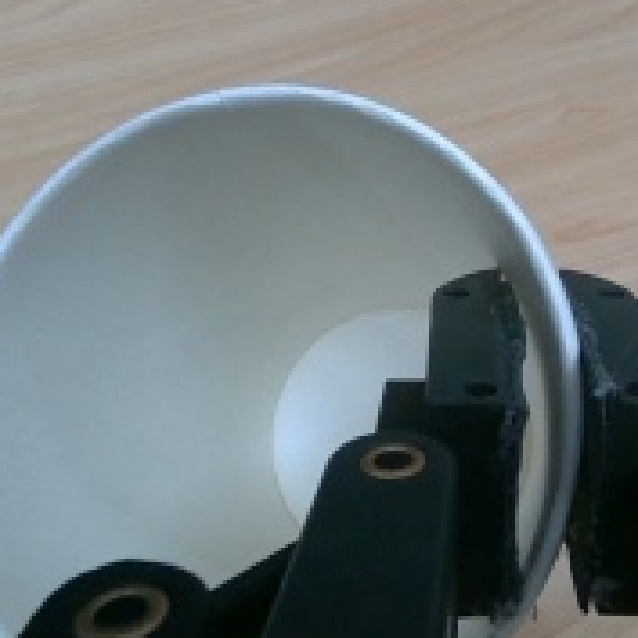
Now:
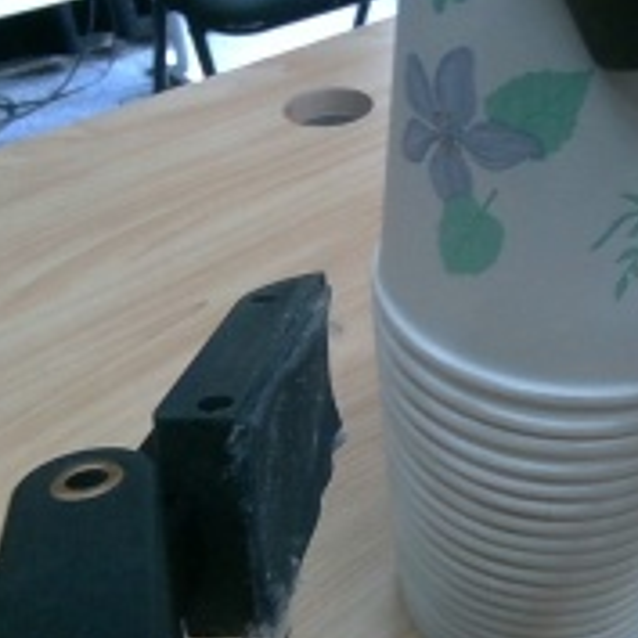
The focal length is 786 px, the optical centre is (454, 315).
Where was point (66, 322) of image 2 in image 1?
out of view
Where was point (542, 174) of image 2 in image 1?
out of view
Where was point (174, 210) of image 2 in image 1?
out of view
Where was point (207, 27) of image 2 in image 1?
out of view
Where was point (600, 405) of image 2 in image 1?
out of view
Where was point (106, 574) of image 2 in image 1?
on the gripper
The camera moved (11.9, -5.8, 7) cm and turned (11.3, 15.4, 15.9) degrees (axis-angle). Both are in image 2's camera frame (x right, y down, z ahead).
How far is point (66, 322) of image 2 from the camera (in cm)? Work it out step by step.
Match in image 1: out of view, so can't triangulate
Depth by eye ≈ 29.5 cm
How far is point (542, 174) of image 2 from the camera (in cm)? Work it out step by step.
Match in image 1: out of view, so can't triangulate
Depth by eye ≈ 10.5 cm
